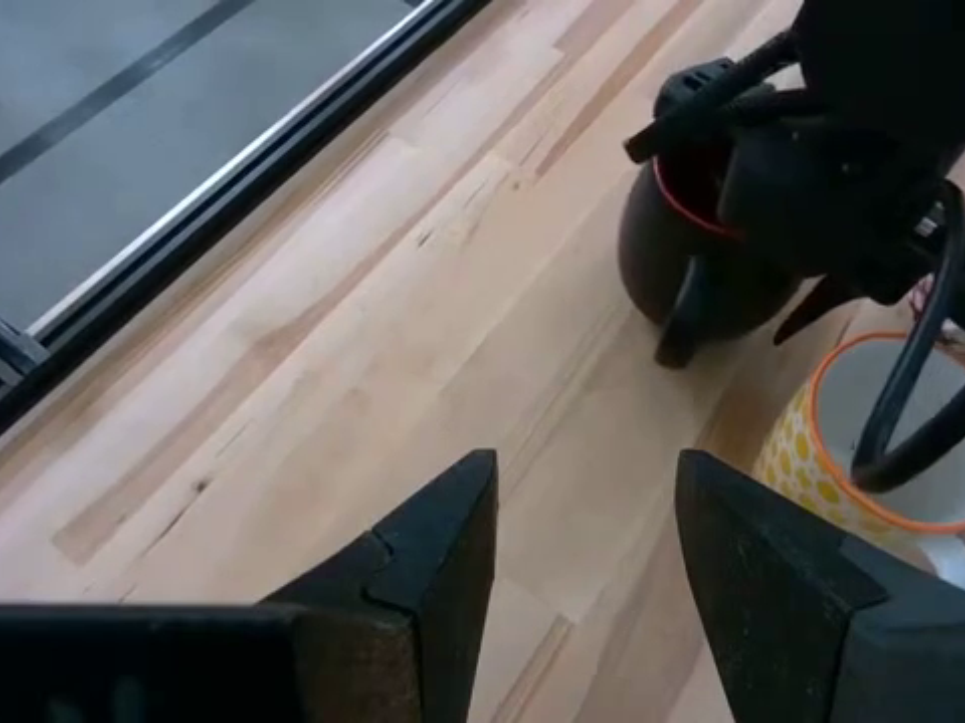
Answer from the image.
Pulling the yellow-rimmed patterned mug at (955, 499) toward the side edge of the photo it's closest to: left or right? Right.
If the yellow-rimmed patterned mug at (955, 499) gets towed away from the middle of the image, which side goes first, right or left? Right.
